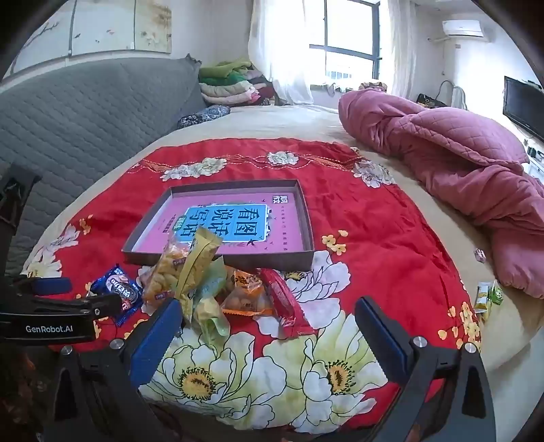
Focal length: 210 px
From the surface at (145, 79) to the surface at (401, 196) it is 1402 mm.
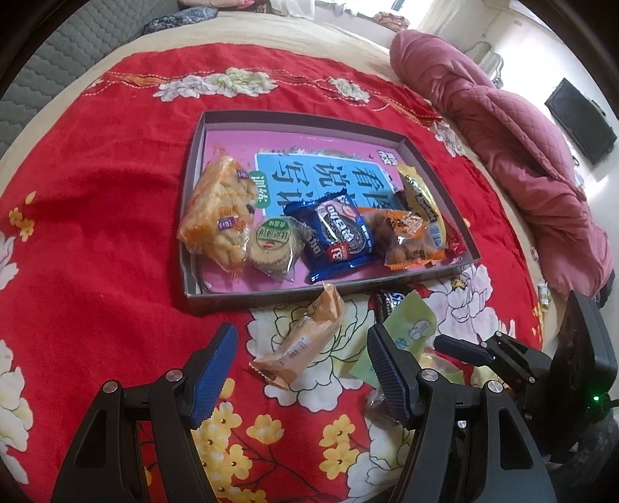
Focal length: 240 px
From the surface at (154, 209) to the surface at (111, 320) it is 101 mm.
